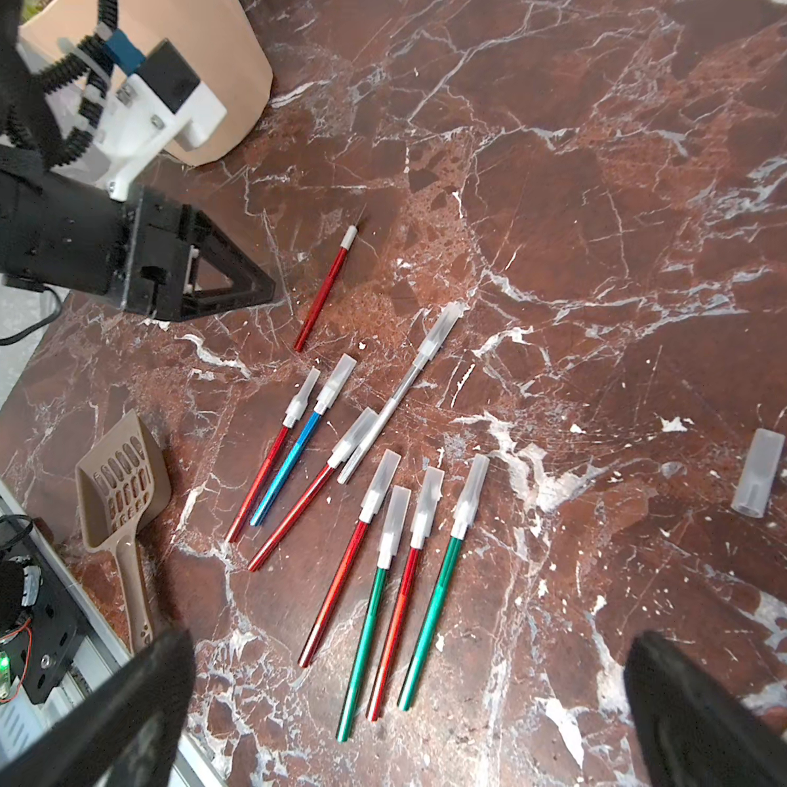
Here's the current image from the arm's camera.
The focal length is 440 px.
Q: Which direction, right or left as seen in the image, should the loose cap at pixel 757,480 be nudged to get it farther from the capped knives at pixel 438,603?
A: right
Q: Which way does the capped knives at pixel 438,603 slide in the picture if it's pulled toward the loose cap at pixel 757,480, left or right?
A: right
